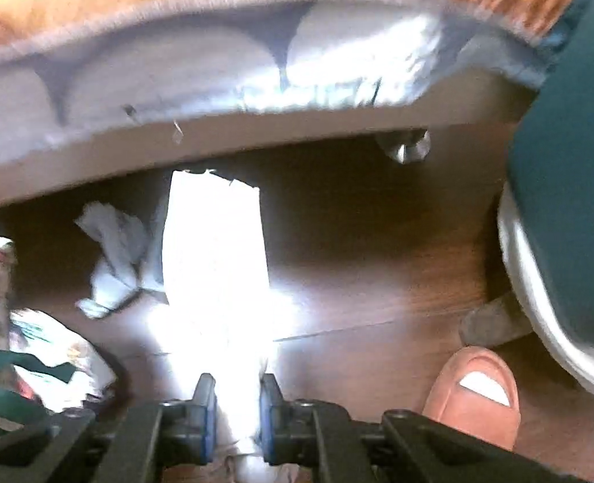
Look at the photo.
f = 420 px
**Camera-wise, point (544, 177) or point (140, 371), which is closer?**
The nearer one is point (544, 177).

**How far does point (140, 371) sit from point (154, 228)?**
My estimate is 16.1 centimetres.

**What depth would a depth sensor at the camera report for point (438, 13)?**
It's 21.0 centimetres away.

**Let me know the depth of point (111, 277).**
About 41.5 centimetres from the camera.

